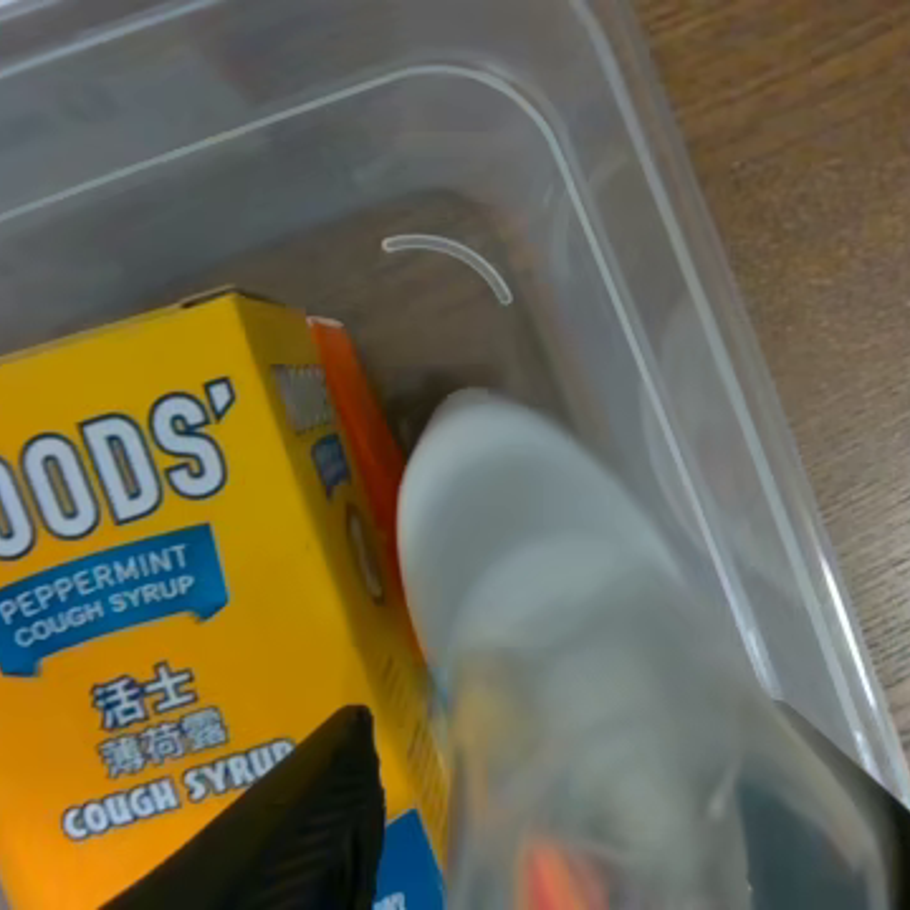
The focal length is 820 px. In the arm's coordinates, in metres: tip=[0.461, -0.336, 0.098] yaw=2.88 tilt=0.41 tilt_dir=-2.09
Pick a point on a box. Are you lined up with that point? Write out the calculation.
Box: pixel (94, 494)
Spot straight below the gripper: (518, 570)
Offset right in the image ≈ -0.058 m
Offset up in the image ≈ 0.028 m
Image right, in the arm's axes = (cos(yaw), sin(yaw)) = (cos(2.88), sin(2.88)) = (-0.966, 0.259)
Image up, in the arm's axes = (-sin(yaw), cos(yaw)) = (-0.259, -0.966)
Move = offset right × image right + offset up × image up = -0.058 × (-0.966, 0.259) + 0.028 × (-0.259, -0.966) = (0.049, -0.042) m
New position = tip + move = (0.461, -0.336) + (0.049, -0.042) = (0.510, -0.378) m
Length of the move = √(0.049² + (-0.042)²) = 0.065 m
Lined up (within 0.02 m)? 0.065 ≥ 0.02, so no
